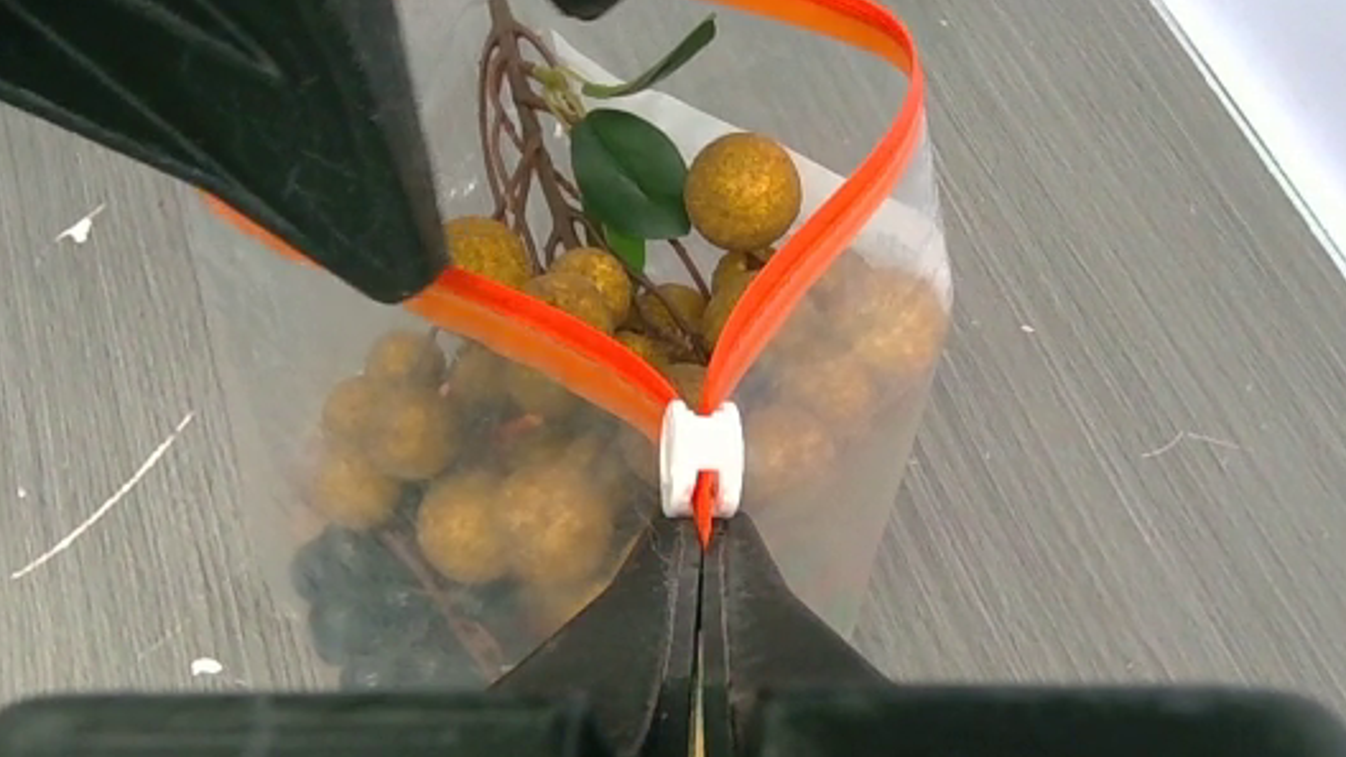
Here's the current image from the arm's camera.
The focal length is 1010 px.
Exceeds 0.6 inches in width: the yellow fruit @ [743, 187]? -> yes
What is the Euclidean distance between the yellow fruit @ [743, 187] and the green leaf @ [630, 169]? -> 1.3 inches
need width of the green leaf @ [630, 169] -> 1.1 inches
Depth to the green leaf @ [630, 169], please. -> 9.6 inches
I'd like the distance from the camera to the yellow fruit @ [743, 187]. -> 9.0 inches
